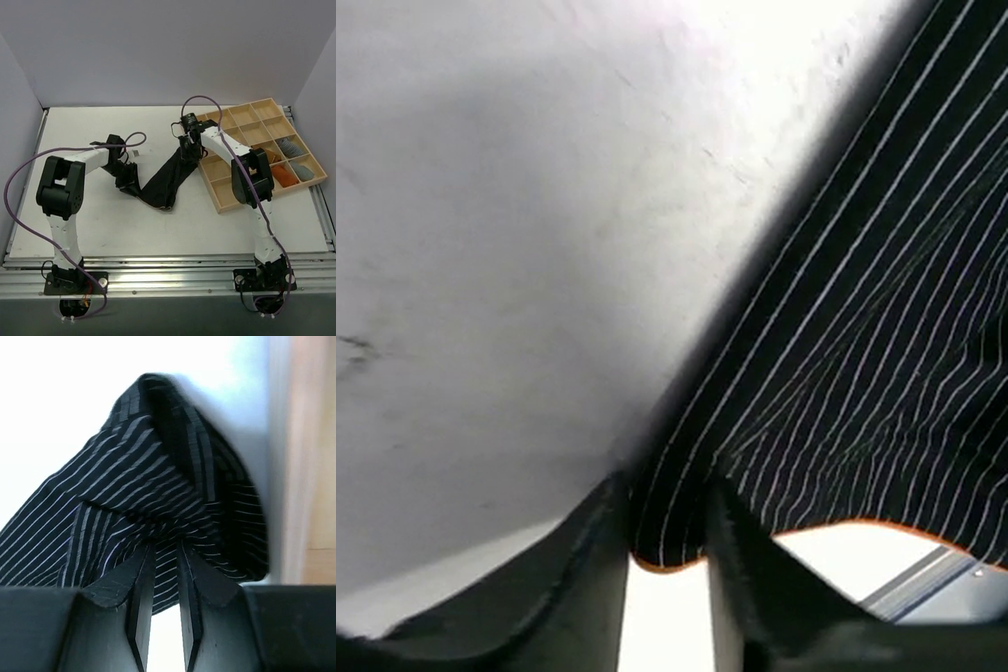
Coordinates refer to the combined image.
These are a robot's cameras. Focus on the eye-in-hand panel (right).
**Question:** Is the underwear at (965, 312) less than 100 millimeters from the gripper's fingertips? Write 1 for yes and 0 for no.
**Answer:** 1

